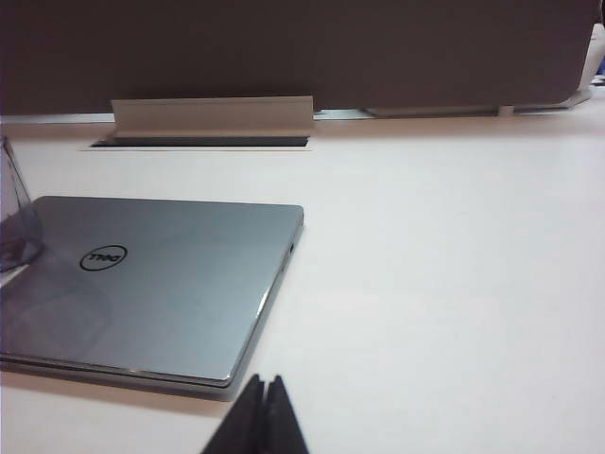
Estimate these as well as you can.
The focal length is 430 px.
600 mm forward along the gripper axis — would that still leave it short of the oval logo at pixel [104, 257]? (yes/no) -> No.
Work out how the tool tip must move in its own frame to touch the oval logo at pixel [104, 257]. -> Left: 18.1 cm; down: 14.7 cm; forward: 25.2 cm.
